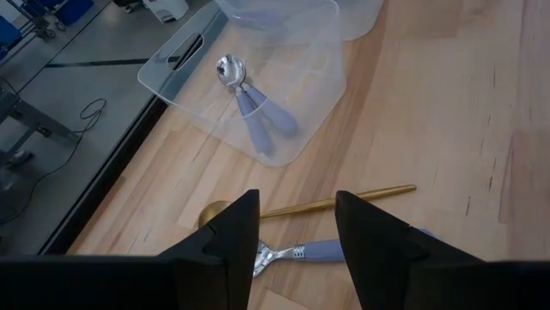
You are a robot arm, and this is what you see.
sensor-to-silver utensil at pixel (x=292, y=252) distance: 20.6 centimeters
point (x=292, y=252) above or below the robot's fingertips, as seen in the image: below
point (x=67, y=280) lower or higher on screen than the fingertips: lower
